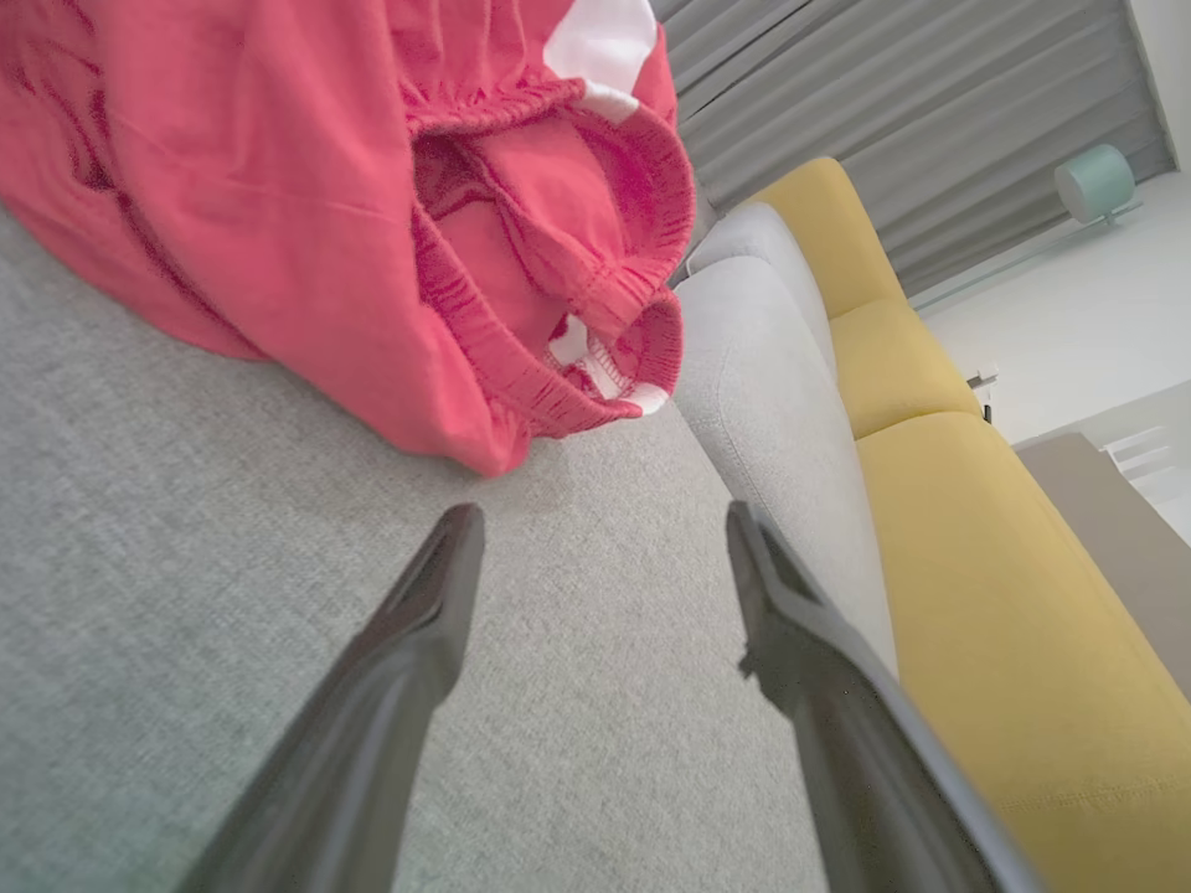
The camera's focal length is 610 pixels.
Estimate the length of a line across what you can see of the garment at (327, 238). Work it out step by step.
Physical span ≈ 16.3 cm
Edges: (36, 238), (689, 238)
Span in pixels = 689 − 36 = 653 px
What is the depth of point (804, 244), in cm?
272.3
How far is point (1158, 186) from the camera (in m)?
2.821
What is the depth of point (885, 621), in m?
0.892
